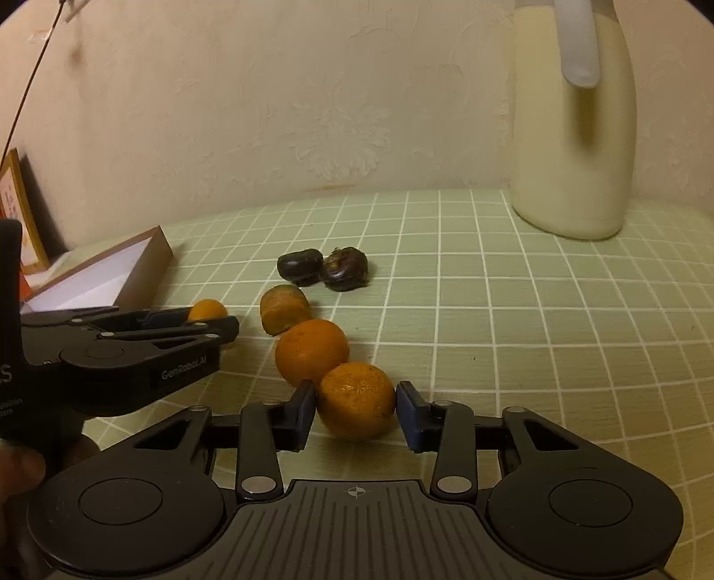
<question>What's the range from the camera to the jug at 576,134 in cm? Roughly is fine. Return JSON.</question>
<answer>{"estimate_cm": 20}</answer>
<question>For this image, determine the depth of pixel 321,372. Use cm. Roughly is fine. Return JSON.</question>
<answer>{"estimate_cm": 18}</answer>
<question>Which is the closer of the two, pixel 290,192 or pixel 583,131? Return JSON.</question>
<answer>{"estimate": "pixel 583,131"}</answer>
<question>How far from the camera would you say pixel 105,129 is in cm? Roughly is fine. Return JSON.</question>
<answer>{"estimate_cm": 40}</answer>
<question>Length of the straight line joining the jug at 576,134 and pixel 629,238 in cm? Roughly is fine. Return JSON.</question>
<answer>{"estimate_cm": 13}</answer>
